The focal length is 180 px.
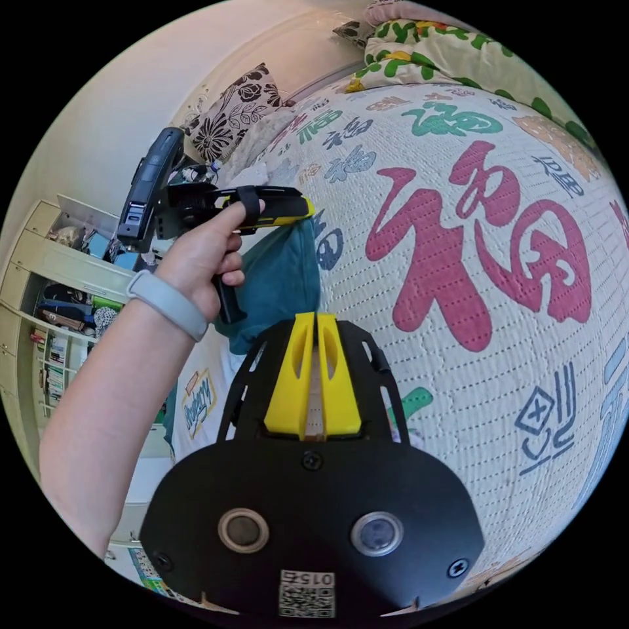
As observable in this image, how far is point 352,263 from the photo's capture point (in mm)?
175

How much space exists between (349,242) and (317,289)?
62 mm

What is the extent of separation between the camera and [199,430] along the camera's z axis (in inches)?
12.19

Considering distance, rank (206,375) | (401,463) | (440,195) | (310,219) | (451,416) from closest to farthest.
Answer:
(401,463)
(451,416)
(440,195)
(310,219)
(206,375)

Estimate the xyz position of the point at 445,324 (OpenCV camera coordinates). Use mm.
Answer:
(94, 4, 112)

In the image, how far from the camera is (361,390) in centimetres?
7.0

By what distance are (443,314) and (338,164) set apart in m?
0.281

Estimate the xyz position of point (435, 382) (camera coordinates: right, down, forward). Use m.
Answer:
(0.084, 0.045, 0.107)

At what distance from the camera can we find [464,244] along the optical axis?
0.368ft

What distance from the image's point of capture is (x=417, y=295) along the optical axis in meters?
0.130

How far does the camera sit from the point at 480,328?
0.316 ft

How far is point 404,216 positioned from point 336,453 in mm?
193

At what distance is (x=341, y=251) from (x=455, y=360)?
0.149 meters

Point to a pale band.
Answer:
(167, 303)

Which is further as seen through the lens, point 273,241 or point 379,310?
point 273,241

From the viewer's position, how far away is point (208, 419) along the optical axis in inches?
11.32

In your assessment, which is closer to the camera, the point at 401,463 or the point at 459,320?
the point at 401,463

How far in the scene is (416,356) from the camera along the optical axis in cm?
12.1
